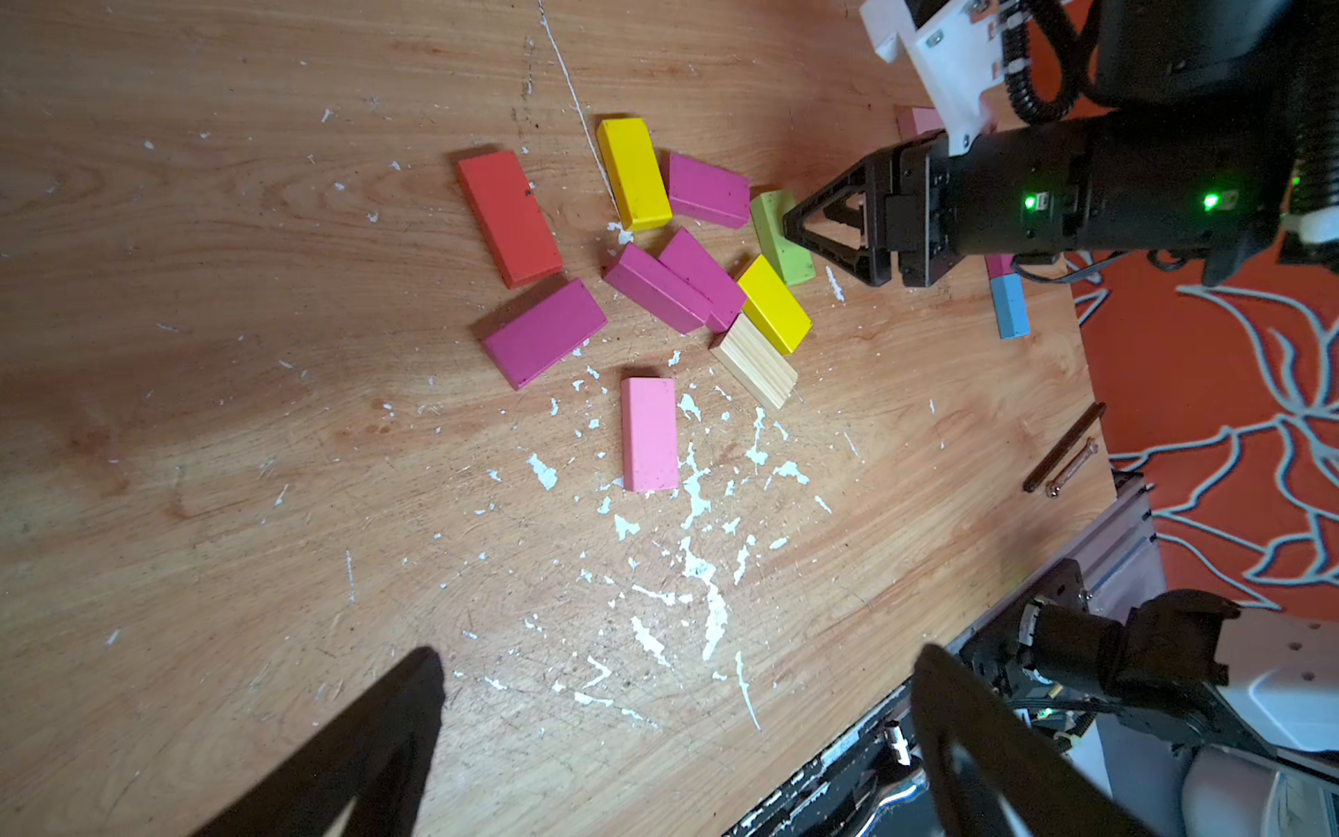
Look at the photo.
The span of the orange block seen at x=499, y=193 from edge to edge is 3.0 cm.
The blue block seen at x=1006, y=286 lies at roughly 44.6 cm from the camera.
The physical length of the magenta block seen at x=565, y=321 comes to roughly 6.0 cm.
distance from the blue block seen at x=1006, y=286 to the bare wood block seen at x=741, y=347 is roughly 31.8 cm
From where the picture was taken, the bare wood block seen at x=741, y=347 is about 29.8 cm away.
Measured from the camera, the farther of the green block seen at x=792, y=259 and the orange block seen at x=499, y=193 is the green block.
